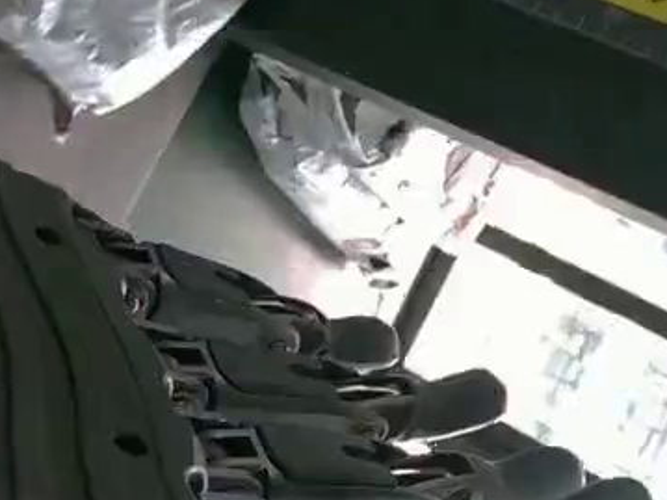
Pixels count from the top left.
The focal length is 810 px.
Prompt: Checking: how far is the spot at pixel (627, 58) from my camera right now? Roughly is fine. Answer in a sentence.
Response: It's about 270 mm away.

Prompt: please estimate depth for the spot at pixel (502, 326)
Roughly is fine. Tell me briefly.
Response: Maybe 2566 mm.

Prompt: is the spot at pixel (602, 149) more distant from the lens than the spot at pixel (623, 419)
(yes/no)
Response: No.

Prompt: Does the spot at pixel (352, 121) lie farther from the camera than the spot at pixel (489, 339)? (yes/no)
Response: No.

